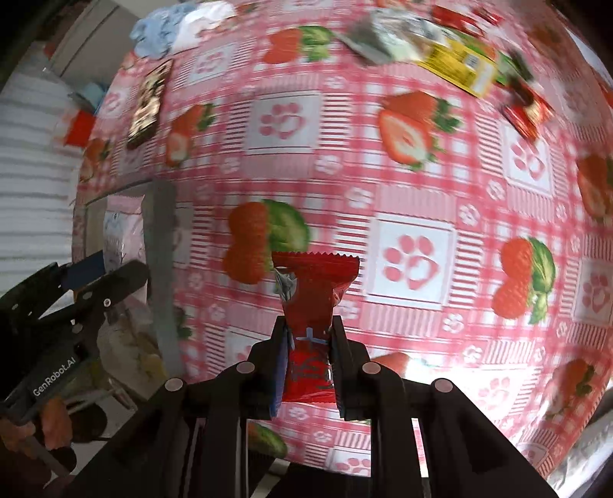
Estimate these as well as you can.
> Find which of the red snack packet at (312,303) and the tabletop at (383,172) lies farther from the camera. Format: JSON
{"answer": "tabletop"}
> depth from camera for the surface at (274,235)
Measure in cm. Roughly is fine. Format: JSON
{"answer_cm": 21}
> Please determine whether the surface at (218,91) is closer to the camera than the surface at (429,264). Format: JSON
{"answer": false}
> i need the depth for the surface at (272,306)
Measure in cm. Roughly is fine. Format: JSON
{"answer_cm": 21}
> Work out how far the surface at (326,447) is from the camera's viewpoint. Measure in cm. Roughly is fine. Format: JSON
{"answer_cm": 20}
> Let me check the distance from the red snack packet at (312,303) to the tabletop at (383,172). Measure in cm. Roughly is fine. Format: JSON
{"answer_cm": 13}
